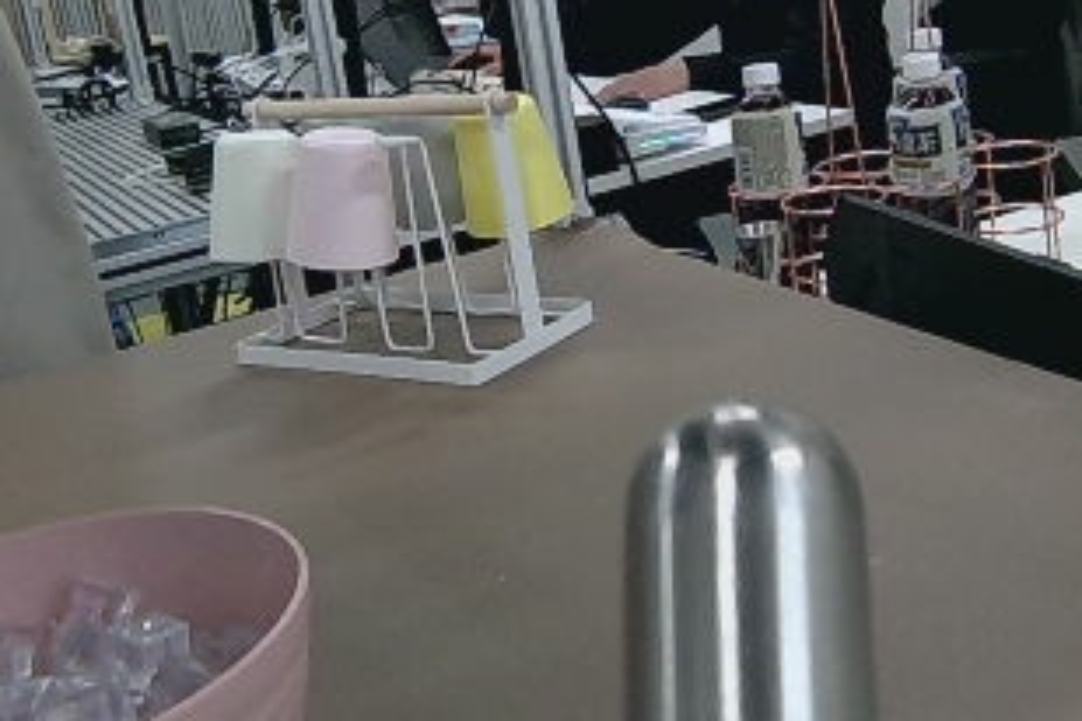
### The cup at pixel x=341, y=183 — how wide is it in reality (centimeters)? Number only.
6.5

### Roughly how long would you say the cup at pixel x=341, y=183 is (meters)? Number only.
0.093

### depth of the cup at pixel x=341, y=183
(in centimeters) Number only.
106.2

